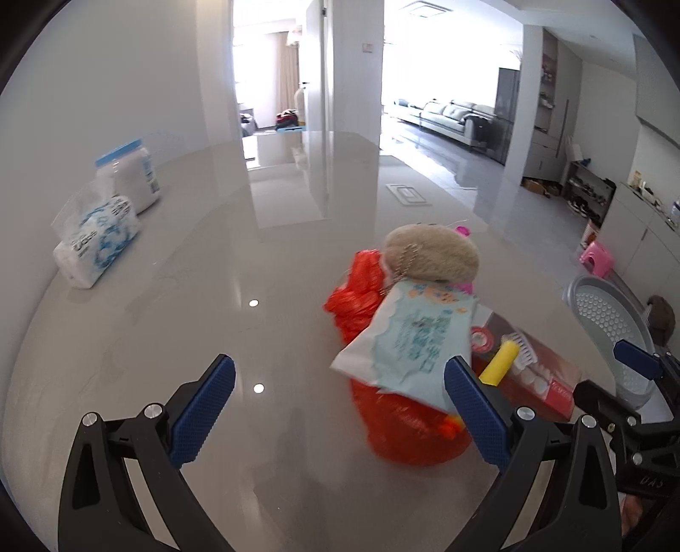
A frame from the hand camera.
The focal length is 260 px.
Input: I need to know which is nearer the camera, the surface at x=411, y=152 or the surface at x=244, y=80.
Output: surface at x=411, y=152
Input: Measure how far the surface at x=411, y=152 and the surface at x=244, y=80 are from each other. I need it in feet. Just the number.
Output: 12.8
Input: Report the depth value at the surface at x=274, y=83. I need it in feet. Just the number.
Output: 13.6
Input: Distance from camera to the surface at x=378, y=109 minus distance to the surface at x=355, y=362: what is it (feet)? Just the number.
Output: 5.7
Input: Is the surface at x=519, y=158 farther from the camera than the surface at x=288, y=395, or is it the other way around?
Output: surface at x=519, y=158
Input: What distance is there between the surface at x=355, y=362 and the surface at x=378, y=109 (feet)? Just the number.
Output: 7.7
